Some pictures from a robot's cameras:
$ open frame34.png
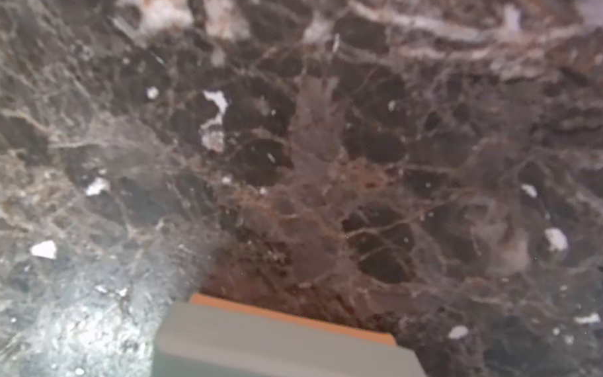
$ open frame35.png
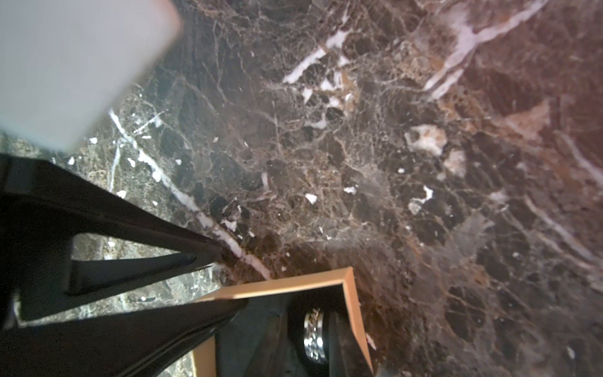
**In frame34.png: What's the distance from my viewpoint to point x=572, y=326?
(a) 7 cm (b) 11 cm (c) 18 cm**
(b)

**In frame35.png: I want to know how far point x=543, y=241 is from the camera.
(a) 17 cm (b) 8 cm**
(b)

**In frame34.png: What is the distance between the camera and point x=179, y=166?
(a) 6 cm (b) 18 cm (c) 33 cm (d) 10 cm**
(d)

